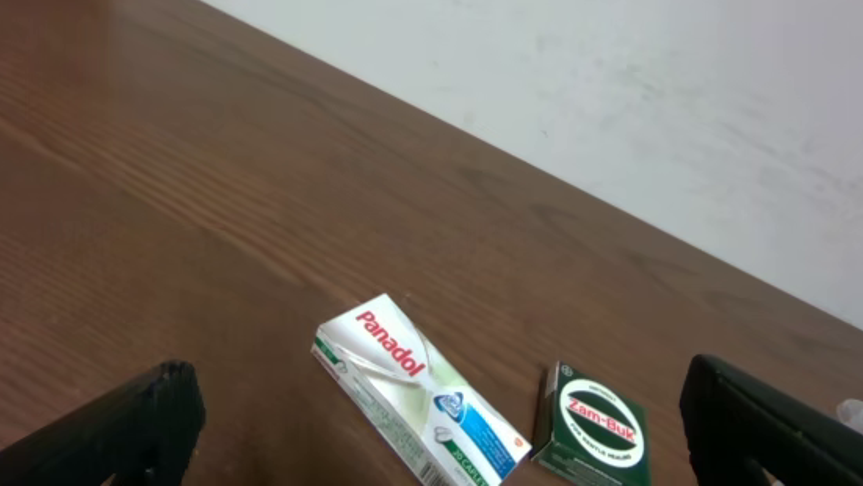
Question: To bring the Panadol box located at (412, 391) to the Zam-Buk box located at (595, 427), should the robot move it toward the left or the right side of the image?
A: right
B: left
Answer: A

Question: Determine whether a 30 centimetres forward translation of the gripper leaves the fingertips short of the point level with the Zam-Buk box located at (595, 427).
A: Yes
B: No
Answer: B

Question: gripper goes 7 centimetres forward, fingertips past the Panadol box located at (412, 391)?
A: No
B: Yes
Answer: A

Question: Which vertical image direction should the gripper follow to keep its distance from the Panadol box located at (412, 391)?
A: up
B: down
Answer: A

